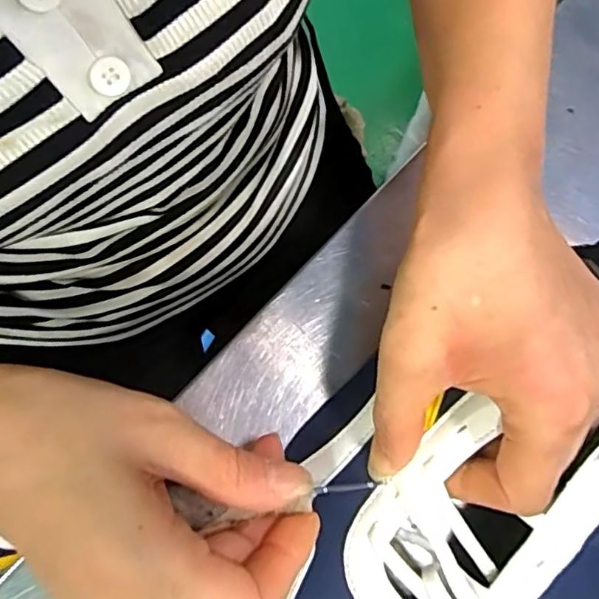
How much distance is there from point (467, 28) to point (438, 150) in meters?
0.055

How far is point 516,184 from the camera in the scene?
0.648 ft

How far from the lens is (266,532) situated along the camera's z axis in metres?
0.215

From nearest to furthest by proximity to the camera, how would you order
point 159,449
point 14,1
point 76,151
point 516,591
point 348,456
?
point 14,1, point 76,151, point 159,449, point 516,591, point 348,456

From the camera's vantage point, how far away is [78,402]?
0.189 m

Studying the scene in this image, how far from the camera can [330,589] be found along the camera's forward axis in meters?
0.237

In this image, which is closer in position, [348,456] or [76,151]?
[76,151]

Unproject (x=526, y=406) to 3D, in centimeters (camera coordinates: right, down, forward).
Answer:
(7.1, 3.2, 18.9)

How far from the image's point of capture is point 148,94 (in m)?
0.166

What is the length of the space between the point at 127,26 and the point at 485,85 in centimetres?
12.7

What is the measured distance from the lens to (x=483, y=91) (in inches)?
7.96

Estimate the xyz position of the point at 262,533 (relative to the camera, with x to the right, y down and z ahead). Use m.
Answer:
(-0.014, 0.081, 0.218)

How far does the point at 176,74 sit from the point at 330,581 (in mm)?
195

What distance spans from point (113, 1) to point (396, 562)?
216 mm

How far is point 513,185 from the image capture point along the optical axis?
19.7cm

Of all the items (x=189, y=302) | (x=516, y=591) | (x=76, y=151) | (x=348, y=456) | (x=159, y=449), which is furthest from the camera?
(x=189, y=302)

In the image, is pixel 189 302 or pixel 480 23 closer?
pixel 480 23

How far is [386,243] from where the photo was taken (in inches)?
12.42

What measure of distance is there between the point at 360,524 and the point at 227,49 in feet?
0.607

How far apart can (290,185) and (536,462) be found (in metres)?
0.250

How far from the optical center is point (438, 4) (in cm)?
23.0

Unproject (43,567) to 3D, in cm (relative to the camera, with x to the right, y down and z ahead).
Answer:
(-7.5, 7.6, 17.9)

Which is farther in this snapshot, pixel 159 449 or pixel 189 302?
pixel 189 302
